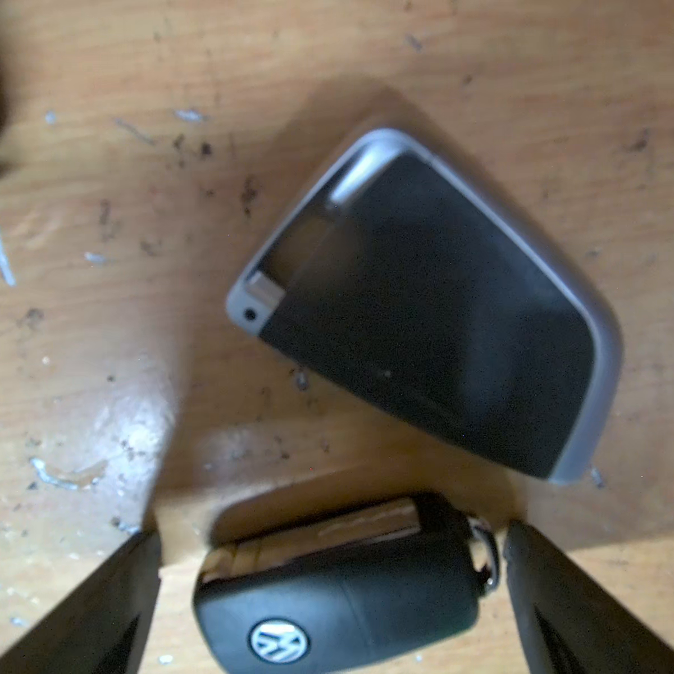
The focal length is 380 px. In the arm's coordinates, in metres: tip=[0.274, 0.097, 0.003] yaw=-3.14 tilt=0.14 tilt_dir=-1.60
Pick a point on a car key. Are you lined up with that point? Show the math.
Car key: pixel (338, 606)
Going straight down, the gripper lands at: (326, 548)
Offset right in the picture ≈ 0.002 m
Offset up in the picture ≈ 0.000 m
Picture right, in the arm's axes = (cos(yaw), sin(yaw)) = (cos(-3.14), sin(-3.14)) = (-1.000, -0.002)
Picture up, in the arm's axes = (-sin(yaw), cos(yaw)) = (0.002, -1.000)
Move = offset right · picture right + offset up · picture up = 0.002 · (-1.000, -0.002) + 0.000 · (0.002, -1.000) = (-0.002, 0.000) m
Goal = tip + move = (0.274, 0.097) + (-0.002, 0.000) = (0.272, 0.097) m
Length of the move = √((-0.002)² + 0.000²) = 0.002 m
Lined up (within 0.02 m)? 0.002 < 0.02, so yes
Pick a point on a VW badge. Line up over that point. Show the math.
VW badge: pixel (278, 640)
Going straight down, the gripper lands at: (326, 548)
Offset right in the picture ≈ -0.011 m
Offset up in the picture ≈ -0.009 m
Picture right, in the arm's axes = (cos(yaw), sin(yaw)) = (cos(-3.14), sin(-3.14)) = (-1.000, -0.002)
Picture up, in the arm's axes = (-sin(yaw), cos(yaw)) = (0.002, -1.000)
Move = offset right · picture right + offset up · picture up = -0.011 · (-1.000, -0.002) + (-0.009) · (0.002, -1.000) = (0.011, 0.009) m
Goal = tip + move = (0.274, 0.097) + (0.011, 0.009) = (0.285, 0.106) m
Length of the move = √(0.011² + 0.009²) = 0.014 m
Lined up to begin with (within 0.02 m)? 0.014 < 0.02, so yes
